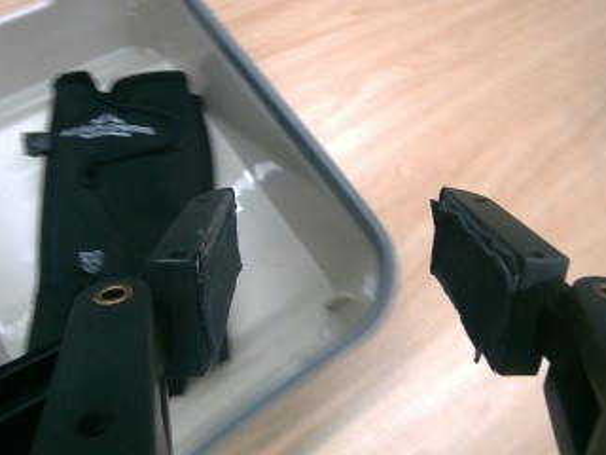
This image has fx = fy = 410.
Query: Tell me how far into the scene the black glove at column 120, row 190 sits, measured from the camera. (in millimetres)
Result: 235 millimetres.
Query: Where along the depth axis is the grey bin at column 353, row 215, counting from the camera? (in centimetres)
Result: 18.9 centimetres.
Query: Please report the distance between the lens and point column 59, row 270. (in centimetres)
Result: 22.6 centimetres.
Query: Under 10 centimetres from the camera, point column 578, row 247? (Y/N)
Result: N.
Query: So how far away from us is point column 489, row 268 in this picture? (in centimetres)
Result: 8.2 centimetres.
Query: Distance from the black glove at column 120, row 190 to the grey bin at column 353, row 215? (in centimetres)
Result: 13.6 centimetres.
